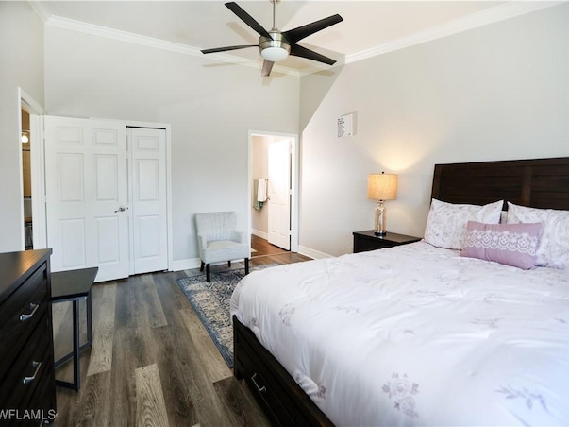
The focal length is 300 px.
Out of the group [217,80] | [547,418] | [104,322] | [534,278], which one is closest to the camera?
[547,418]

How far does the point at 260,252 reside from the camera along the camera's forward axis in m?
5.56

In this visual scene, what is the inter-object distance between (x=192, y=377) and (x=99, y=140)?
3.14m

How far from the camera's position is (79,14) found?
3392 millimetres

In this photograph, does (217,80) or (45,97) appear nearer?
(45,97)

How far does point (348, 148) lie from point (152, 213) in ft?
9.66

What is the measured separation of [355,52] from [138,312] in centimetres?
415

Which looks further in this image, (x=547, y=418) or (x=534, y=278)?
(x=534, y=278)

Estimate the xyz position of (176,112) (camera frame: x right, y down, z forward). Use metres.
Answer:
(-1.53, -1.43, 4.27)

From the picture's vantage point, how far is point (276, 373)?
147cm

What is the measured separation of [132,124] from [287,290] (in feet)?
11.5

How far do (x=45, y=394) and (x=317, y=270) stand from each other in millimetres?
1589

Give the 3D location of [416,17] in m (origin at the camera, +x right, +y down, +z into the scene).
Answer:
(1.37, -2.03, 3.09)

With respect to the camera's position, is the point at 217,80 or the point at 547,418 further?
the point at 217,80

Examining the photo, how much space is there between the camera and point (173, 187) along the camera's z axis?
14.2 feet

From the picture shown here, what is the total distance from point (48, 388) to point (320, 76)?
482 cm

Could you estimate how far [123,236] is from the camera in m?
3.97

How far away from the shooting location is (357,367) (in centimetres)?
103

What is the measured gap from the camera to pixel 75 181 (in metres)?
3.68

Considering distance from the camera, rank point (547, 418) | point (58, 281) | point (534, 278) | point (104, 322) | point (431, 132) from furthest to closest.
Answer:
point (431, 132), point (104, 322), point (58, 281), point (534, 278), point (547, 418)

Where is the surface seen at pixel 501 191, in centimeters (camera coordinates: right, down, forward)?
(197, -20, 270)

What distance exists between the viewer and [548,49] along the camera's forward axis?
2477mm

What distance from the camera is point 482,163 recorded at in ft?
9.40
